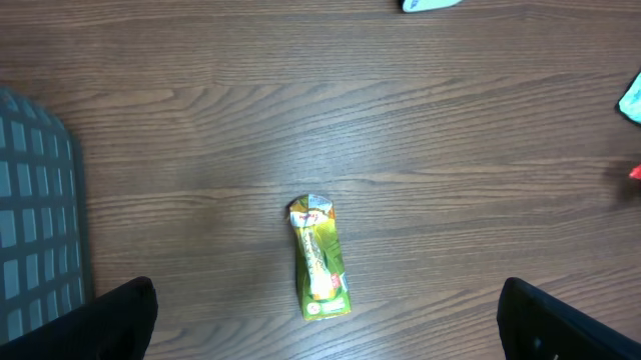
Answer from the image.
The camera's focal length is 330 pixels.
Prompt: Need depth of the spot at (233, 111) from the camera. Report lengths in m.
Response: 0.396 meters.

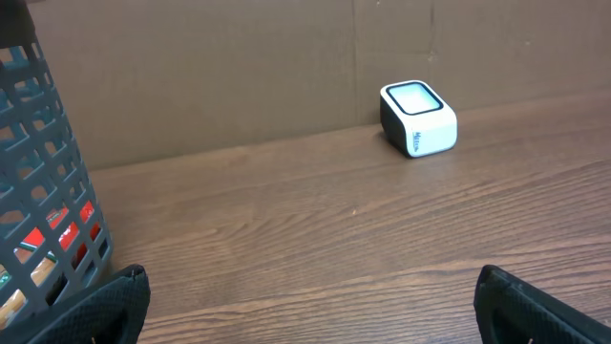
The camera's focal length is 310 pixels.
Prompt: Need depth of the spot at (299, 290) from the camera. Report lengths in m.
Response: 0.300 meters.

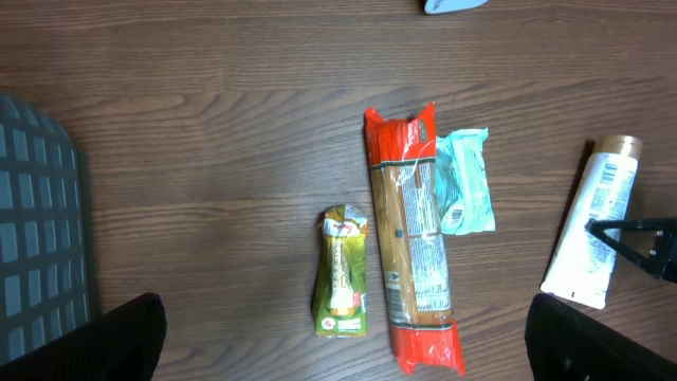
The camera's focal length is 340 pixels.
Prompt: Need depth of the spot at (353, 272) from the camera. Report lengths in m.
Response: 0.364 meters.

